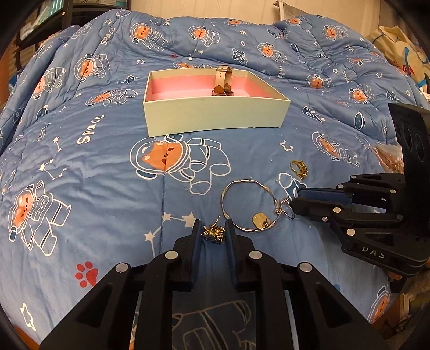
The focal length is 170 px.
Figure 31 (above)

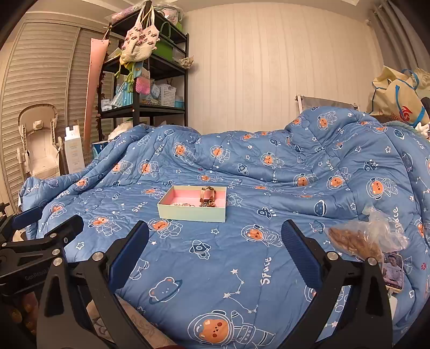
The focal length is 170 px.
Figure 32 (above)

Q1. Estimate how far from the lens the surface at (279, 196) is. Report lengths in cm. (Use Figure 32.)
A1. 52

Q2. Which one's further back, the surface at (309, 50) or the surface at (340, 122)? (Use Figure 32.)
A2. surface at (309, 50)

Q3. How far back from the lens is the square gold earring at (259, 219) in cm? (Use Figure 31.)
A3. 13

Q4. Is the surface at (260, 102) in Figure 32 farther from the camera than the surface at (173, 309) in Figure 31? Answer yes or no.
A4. yes

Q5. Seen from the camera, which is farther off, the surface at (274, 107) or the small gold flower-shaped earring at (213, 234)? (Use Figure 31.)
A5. surface at (274, 107)

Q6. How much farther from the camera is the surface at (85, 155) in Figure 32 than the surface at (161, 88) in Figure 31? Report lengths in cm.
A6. 64

